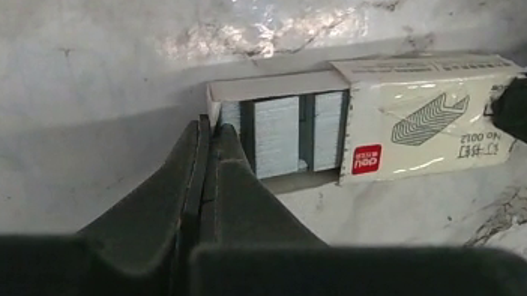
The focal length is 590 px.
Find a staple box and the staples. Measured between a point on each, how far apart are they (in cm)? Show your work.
Staple box: at (413, 120), depth: about 15.8 cm
Staples: at (286, 134), depth: about 15.0 cm
Difference in the image plane: about 3.5 cm
Depth difference = 15.8 - 15.0 = 0.8 cm
Straight-line distance = sqrt(difference in the image plane^2 + depth difference^2) = sqrt(3.5^2 + 0.8^2) = 3.6 cm
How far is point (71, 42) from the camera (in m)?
0.14
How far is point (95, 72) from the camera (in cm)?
14.2
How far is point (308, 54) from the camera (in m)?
0.16
